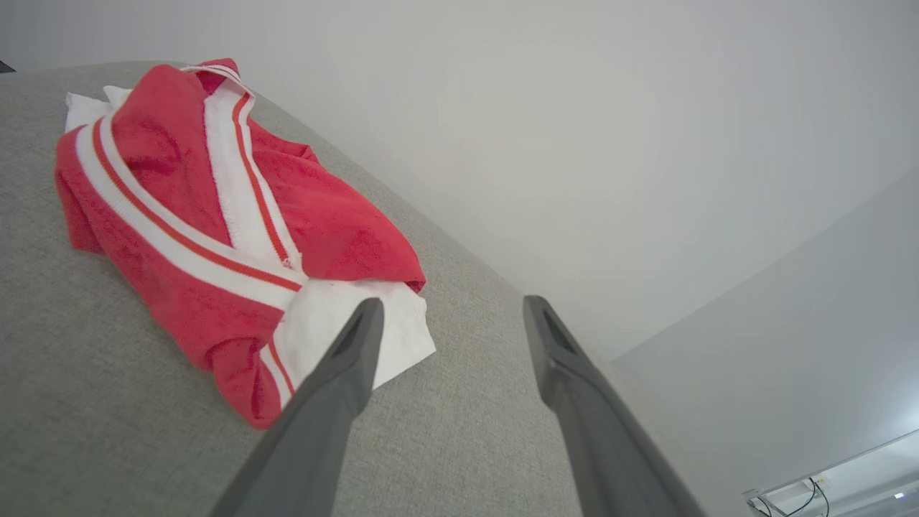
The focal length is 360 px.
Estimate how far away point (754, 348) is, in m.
0.78
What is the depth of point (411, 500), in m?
0.18
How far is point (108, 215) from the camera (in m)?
0.14
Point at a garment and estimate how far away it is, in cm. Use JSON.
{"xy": [250, 246], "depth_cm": 14.2}
